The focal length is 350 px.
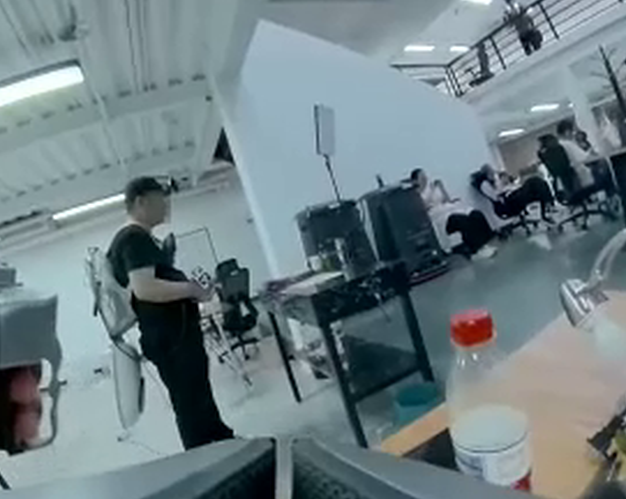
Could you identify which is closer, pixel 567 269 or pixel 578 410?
pixel 578 410

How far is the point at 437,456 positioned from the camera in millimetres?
383

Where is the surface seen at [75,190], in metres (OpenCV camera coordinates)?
(-3.113, -0.831, 4.011)

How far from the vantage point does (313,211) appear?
314.8cm

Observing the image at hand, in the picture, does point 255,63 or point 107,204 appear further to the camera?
point 107,204

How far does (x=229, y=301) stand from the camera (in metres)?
3.694

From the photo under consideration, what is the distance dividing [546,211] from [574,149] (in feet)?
2.850

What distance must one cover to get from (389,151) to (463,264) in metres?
1.513

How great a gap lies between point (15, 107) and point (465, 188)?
4.916 m

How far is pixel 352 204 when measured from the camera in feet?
10.708

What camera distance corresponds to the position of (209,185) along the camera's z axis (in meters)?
4.729

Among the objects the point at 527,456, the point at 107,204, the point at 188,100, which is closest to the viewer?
the point at 527,456

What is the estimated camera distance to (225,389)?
296.8cm

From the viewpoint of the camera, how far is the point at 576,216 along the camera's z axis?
3.543m

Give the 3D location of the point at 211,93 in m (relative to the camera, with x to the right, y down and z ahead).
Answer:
(-0.962, -1.527, 3.180)

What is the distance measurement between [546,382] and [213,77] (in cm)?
324.5

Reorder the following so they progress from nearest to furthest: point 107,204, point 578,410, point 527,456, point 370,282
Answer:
point 527,456 → point 578,410 → point 370,282 → point 107,204

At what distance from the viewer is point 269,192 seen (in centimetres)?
313.2

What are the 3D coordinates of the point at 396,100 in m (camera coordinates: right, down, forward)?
(0.993, -1.769, 3.990)

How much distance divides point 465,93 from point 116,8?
4.670 metres

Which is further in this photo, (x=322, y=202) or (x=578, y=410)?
(x=322, y=202)

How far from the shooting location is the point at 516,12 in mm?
4115

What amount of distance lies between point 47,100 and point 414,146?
3.806 metres
